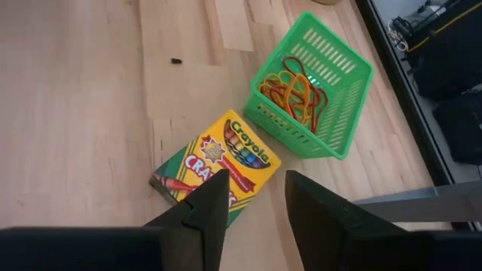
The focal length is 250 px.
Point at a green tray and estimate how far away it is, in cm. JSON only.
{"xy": [336, 89], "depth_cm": 33.2}
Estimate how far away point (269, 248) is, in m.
0.229
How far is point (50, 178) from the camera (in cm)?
18.3
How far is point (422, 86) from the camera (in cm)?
198.6
